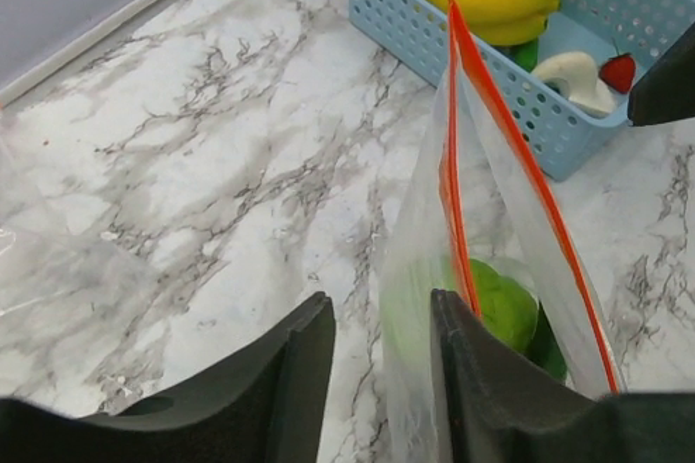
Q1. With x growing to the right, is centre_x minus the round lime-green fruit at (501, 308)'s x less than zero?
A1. yes

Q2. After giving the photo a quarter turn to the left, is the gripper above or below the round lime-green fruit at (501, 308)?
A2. below

